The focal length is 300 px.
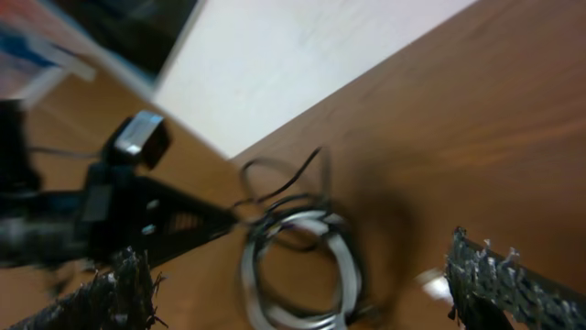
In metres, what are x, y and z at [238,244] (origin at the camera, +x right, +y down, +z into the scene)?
(-0.102, 0.159, 0.587)

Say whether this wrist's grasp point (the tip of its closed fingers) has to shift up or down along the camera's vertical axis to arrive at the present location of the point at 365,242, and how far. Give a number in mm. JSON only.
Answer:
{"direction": "down", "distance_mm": 52}

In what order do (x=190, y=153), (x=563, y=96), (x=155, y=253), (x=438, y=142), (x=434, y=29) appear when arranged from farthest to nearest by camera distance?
1. (x=190, y=153)
2. (x=434, y=29)
3. (x=438, y=142)
4. (x=563, y=96)
5. (x=155, y=253)

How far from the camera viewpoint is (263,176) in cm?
72.4

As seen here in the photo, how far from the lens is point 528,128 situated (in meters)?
0.263

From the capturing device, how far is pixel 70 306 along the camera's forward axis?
0.065 meters

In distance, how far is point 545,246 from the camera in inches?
7.84

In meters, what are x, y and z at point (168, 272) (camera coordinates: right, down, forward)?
(-0.341, 0.304, 0.824)

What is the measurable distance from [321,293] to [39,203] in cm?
27.3

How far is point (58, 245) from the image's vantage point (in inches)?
7.84

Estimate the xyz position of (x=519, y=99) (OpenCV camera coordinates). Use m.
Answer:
(0.226, -0.063, 0.289)

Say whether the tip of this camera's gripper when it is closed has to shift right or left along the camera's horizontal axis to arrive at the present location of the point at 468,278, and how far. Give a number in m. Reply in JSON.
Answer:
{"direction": "right", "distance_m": 0.047}

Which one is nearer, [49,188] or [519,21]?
[519,21]

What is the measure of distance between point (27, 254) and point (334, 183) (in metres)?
0.357

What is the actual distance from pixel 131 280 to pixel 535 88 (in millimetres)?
361

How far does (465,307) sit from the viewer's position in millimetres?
77

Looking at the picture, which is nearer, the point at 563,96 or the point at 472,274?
the point at 472,274

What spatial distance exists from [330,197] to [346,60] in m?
0.348

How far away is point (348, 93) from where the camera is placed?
638mm

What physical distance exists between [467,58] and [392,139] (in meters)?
0.145

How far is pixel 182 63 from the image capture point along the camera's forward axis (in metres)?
0.862

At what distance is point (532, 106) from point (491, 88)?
64 mm

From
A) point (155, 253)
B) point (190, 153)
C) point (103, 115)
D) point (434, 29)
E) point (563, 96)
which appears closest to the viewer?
point (155, 253)

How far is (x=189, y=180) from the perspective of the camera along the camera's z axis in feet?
3.432

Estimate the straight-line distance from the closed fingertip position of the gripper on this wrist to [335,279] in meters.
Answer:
0.258

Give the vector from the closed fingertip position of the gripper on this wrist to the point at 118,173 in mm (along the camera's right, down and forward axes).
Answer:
(-125, -27, 121)

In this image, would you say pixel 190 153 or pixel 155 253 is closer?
pixel 155 253
